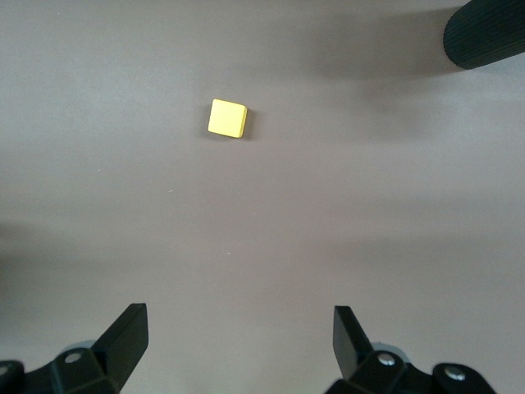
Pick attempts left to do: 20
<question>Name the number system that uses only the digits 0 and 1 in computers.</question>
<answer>Binary</answer>
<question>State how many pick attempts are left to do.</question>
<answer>20 pick attempts</answer>
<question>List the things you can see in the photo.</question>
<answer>A yellow block, a dark ribbed cylindrical object and two black gripper fingers on a plain grey surface.</answer>
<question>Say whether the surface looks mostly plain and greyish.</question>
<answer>Yes, the surface looks mostly plain and greyish.</answer>
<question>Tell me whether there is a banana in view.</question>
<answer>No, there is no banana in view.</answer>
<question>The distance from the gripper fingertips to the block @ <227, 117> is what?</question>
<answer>0.375 meters</answer>
